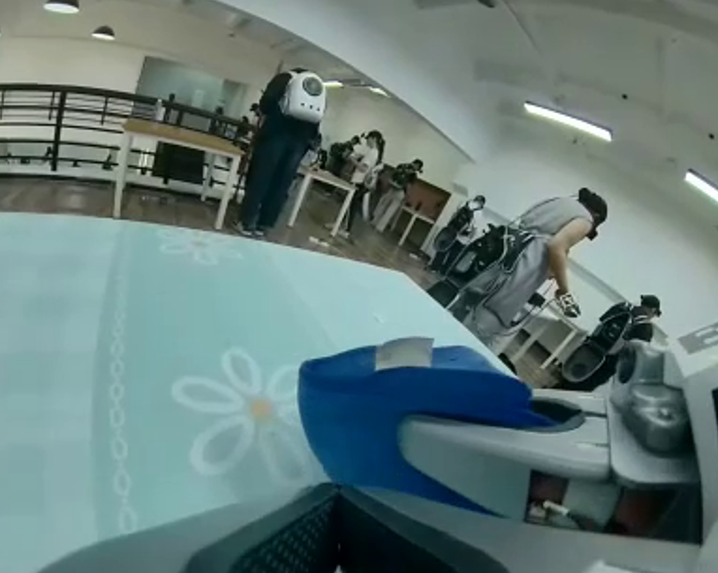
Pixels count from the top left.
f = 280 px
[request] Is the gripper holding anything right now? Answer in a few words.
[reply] Nothing that I can see
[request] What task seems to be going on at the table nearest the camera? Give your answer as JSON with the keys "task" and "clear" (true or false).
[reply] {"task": "not clear; the gripper is over a mostly bare table covering", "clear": false}
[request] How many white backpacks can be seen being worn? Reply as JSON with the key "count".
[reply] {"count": 1}
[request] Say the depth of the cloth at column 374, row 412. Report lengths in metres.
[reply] The distance from the camera to the cloth at column 374, row 412 is 0.14 m.
